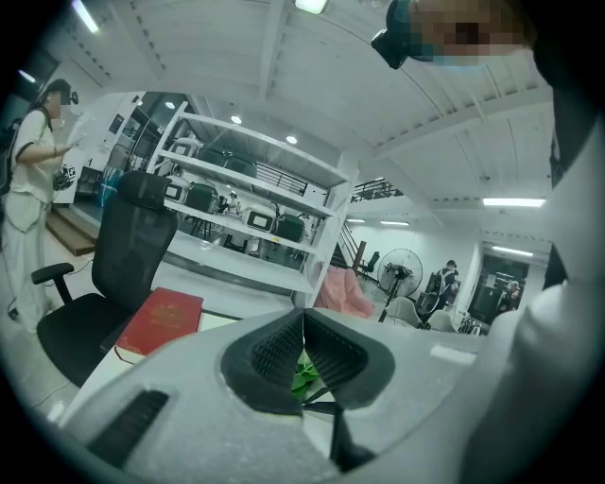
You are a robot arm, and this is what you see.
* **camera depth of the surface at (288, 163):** 153 cm
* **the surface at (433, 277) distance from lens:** 314 cm
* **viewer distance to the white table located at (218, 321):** 40 cm
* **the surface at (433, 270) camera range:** 328 cm
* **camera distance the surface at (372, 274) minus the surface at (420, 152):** 348 cm
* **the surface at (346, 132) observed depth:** 191 cm
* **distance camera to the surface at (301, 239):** 151 cm
